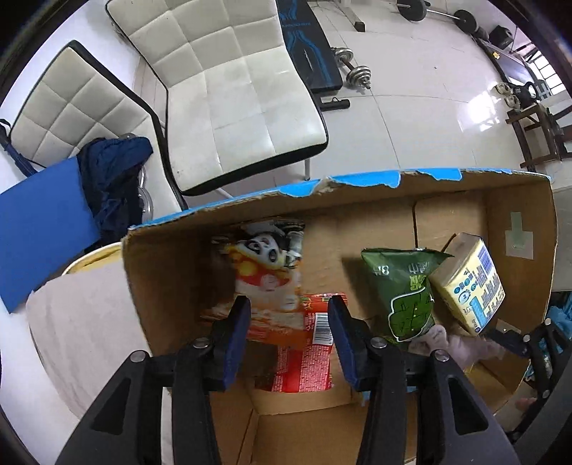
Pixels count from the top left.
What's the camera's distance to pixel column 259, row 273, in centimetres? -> approximately 14.6 cm
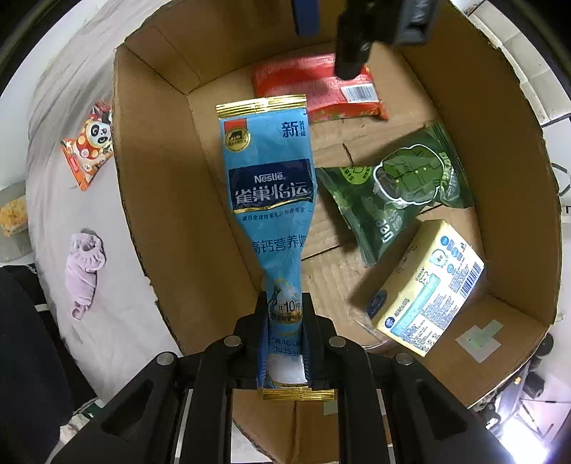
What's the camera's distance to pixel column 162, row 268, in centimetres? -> approximately 9.1 cm
